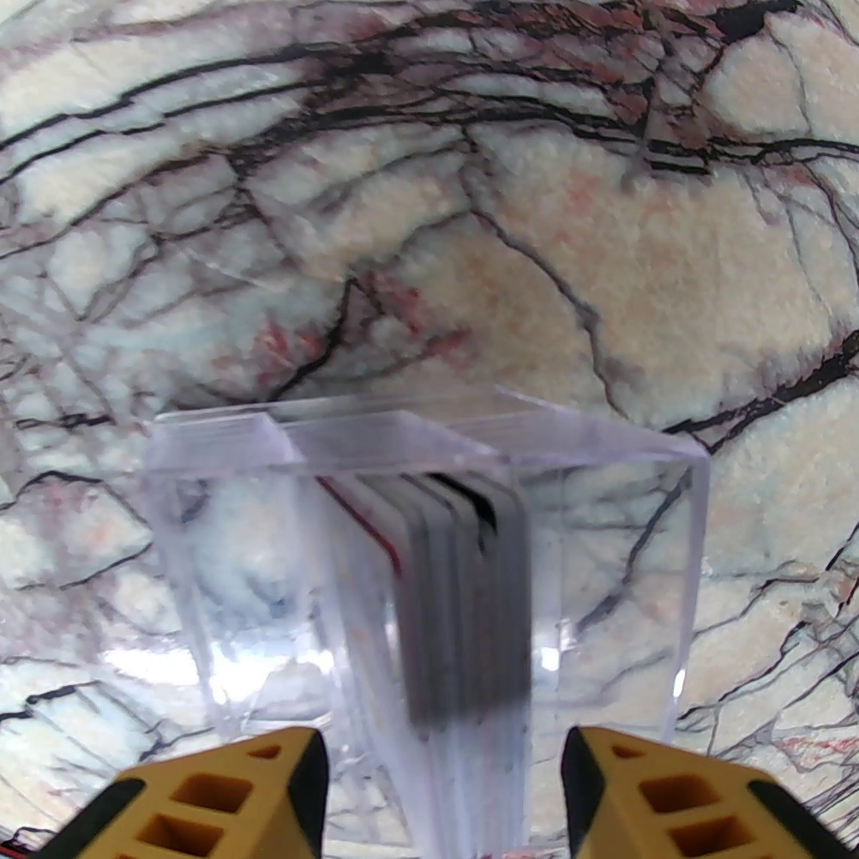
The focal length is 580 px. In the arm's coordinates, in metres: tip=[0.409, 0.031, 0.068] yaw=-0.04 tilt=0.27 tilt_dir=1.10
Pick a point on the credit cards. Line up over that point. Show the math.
Credit cards: at (461, 598)
Spot straight below the gripper: (465, 710)
Offset right in the picture: about 0.000 m
Offset up in the picture: about 0.022 m
Picture right, in the arm's axes = (cos(yaw), sin(yaw)) = (cos(-0.04), sin(-0.04)) = (0.999, -0.040)
Picture up, in the arm's axes = (-sin(yaw), cos(yaw)) = (0.040, 0.999)
Move = offset right * picture right + offset up * picture up = 0.000 * (0.999, -0.040) + 0.022 * (0.040, 0.999) = (0.001, 0.022) m
Goal = tip + move = (0.409, 0.031) + (0.001, 0.022) = (0.410, 0.053) m
Distance to move = sqrt(0.001^2 + 0.022^2) = 0.022 m
Lined up already (within 0.02 m)? 0.022 >= 0.02, so no
